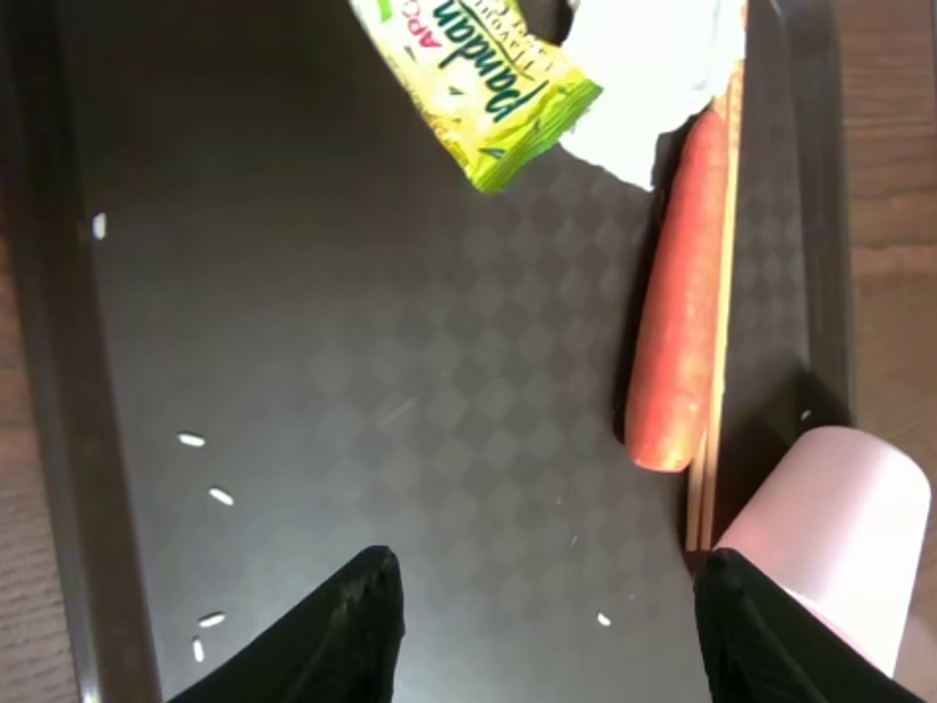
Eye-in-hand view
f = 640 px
To stack the carrot on top of the green-yellow wrapper, which way across the picture must the carrot be moved, right or left?
left
If a banner gradually covered the image from the bottom up, which of the carrot or the green-yellow wrapper would be hidden first?
the carrot
Passing an item from the spot of the green-yellow wrapper to the spot of the carrot, which image direction does it move: left or right?
right
